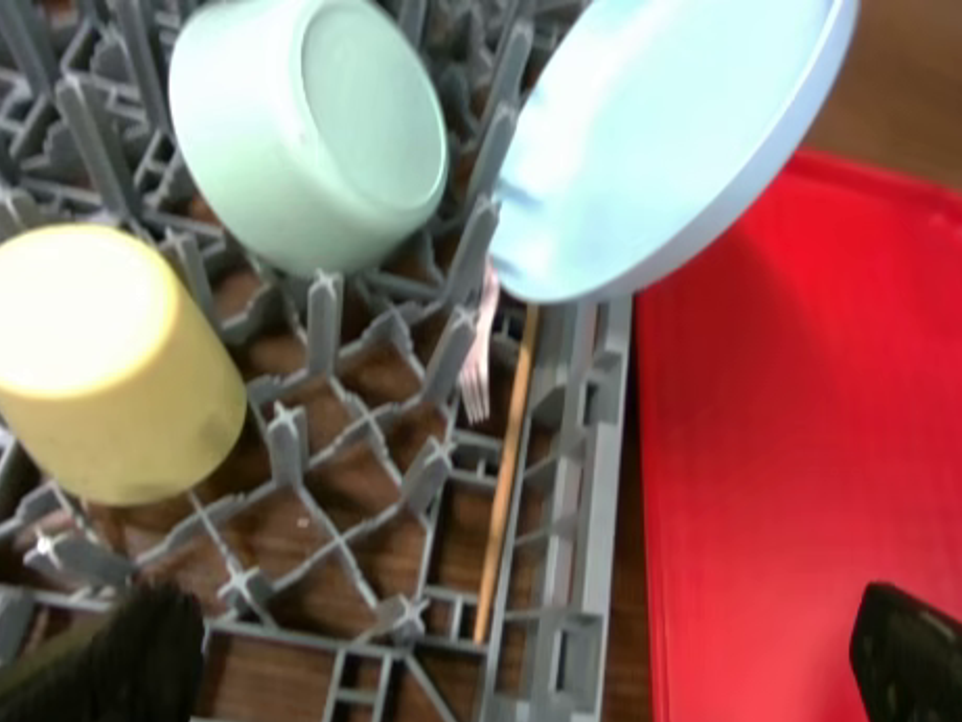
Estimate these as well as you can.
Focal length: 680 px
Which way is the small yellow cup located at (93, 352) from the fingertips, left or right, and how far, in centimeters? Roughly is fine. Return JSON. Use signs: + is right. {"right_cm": -12}
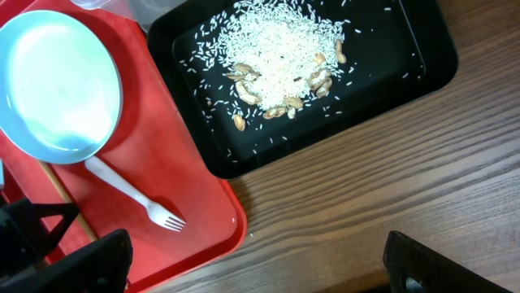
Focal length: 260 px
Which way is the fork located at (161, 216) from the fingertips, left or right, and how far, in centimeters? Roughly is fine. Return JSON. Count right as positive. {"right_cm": -13}
